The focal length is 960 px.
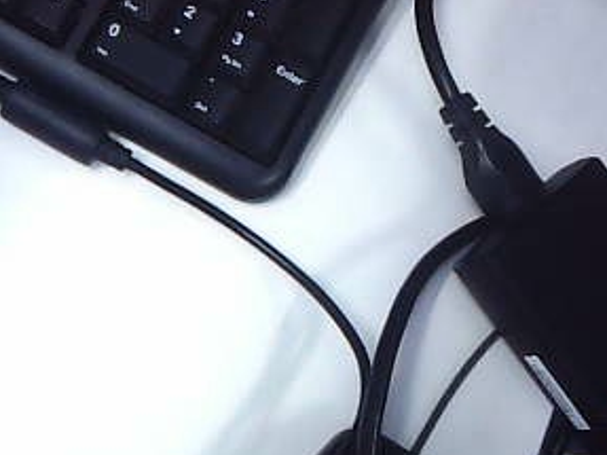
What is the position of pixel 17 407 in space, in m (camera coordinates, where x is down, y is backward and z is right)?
(0.059, -0.307, -0.094)

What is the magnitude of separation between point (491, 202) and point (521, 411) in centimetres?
7.6

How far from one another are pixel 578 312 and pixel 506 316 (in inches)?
0.93

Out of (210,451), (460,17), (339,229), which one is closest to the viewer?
(210,451)

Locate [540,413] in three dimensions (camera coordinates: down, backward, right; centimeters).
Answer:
(6.7, -35.4, 8.5)

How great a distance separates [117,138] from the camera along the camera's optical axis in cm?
34.0

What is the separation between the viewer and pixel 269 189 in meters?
0.34

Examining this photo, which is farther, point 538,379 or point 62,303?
point 538,379

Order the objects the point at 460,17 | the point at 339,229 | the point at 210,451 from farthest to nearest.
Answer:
the point at 460,17, the point at 339,229, the point at 210,451

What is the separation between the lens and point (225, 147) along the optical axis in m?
0.34

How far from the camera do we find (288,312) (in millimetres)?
341

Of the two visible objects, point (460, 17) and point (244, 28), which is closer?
point (244, 28)

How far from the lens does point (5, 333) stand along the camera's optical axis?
0.31 metres

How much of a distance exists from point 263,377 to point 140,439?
0.05 meters

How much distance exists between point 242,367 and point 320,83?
104mm

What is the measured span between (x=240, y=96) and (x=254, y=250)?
0.06 metres

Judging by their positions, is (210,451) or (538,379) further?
(538,379)

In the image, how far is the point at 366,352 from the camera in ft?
1.12

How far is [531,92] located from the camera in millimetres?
395

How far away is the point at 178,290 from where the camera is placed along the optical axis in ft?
1.09

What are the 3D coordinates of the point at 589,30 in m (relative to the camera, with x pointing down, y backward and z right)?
(-0.080, -0.412, 0.116)

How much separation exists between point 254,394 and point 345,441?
35 mm

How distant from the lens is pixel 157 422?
31.8cm
